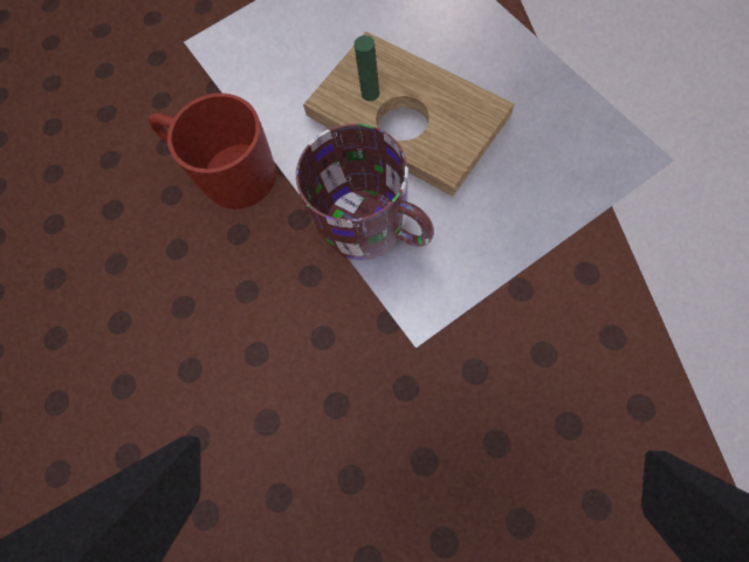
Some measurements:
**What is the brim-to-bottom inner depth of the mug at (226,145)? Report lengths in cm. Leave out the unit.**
6.6

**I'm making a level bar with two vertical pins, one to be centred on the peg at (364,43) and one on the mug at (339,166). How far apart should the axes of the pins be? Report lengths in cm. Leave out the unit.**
13.2

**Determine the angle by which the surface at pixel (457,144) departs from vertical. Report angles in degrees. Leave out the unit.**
90

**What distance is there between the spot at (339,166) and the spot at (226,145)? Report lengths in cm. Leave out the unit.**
13.2

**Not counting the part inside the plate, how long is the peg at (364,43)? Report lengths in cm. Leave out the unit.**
6.4

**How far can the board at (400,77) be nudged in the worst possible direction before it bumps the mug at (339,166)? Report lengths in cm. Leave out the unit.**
2.9

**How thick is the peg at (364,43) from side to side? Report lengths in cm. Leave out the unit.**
1.8

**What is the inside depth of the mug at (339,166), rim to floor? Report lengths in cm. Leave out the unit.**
8.9

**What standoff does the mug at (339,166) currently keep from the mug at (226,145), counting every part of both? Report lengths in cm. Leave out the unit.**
5.0

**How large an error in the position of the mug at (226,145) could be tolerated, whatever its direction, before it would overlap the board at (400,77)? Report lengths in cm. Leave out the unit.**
5.4

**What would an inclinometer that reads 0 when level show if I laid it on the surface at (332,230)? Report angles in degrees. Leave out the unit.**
89

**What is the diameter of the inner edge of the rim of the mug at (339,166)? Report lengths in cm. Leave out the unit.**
8.1

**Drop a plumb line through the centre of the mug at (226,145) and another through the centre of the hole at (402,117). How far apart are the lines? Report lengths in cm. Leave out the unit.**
16.5

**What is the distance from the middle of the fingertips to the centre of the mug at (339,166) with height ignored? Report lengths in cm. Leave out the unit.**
22.1

